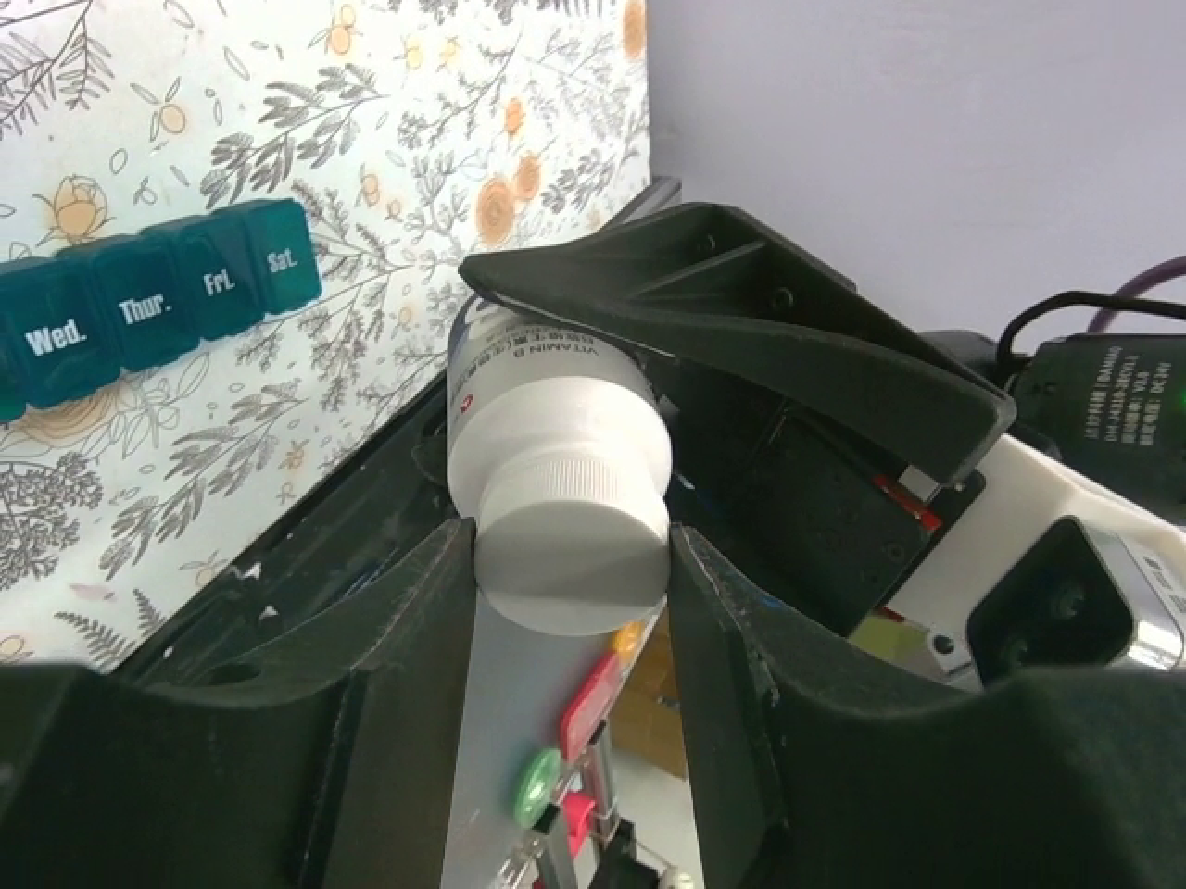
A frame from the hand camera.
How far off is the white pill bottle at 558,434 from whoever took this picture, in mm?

145

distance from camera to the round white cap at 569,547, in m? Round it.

0.14

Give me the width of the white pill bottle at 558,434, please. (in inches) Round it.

2

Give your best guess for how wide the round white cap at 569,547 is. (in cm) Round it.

4

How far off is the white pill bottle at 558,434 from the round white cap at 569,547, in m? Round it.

0.02

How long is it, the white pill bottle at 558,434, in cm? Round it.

7

